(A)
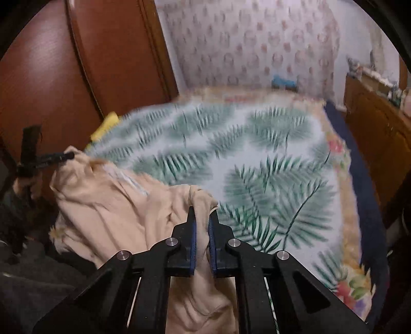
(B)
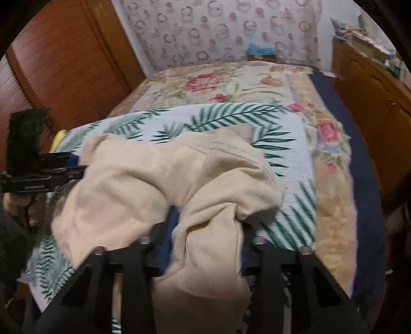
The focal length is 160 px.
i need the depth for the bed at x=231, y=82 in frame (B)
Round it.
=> ~0.85m
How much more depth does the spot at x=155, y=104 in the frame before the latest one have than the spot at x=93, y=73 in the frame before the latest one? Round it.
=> ~0.61m
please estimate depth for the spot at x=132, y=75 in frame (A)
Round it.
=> ~1.01m
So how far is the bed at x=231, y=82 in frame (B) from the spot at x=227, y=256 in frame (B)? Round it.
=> ~0.98m
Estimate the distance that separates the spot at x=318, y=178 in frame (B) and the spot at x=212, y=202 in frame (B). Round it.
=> ~0.44m
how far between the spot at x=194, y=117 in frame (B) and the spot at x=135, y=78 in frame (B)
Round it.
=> ~2.08m
